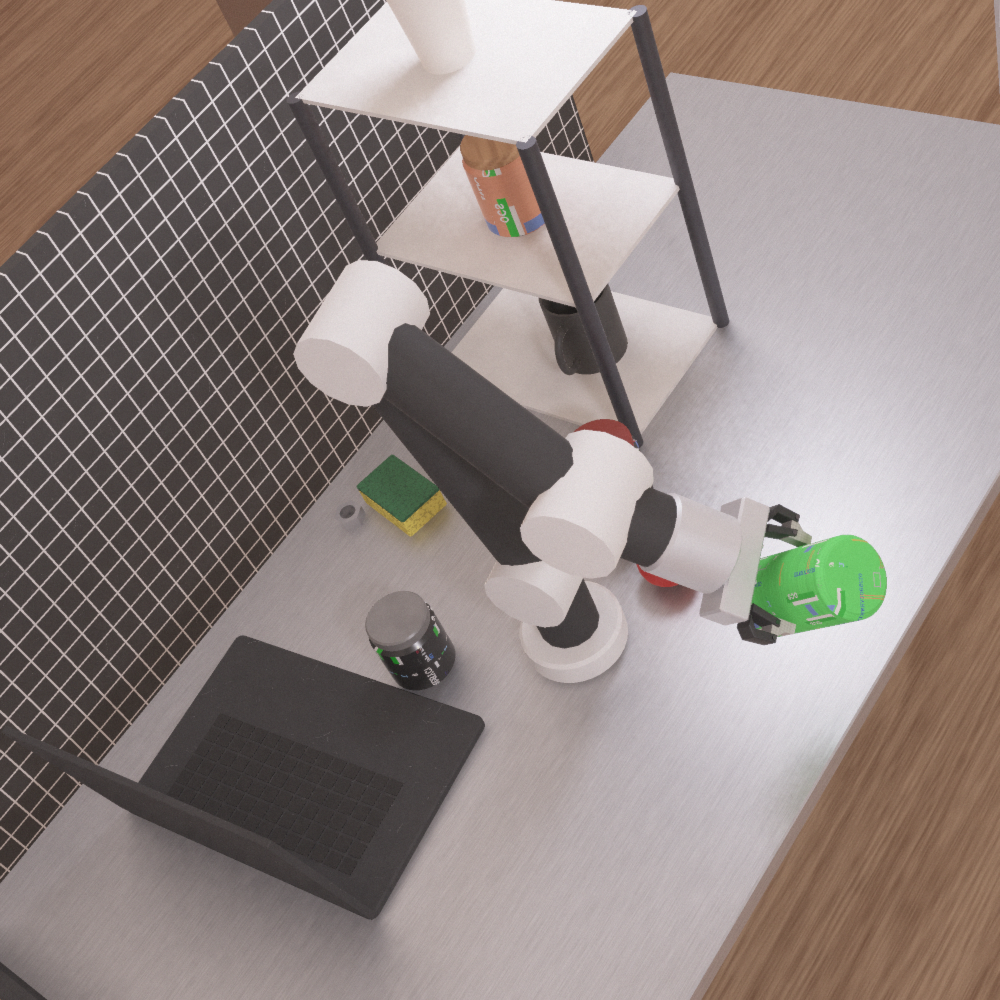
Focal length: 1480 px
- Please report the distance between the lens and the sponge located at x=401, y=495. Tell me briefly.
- The depth is 1.80m.
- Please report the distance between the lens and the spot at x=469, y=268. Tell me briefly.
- The depth is 1.71m.
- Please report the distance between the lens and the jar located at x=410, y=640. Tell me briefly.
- The depth is 1.58m.
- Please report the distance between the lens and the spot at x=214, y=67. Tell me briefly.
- The depth is 1.84m.
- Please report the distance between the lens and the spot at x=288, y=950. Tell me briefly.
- The depth is 1.50m.
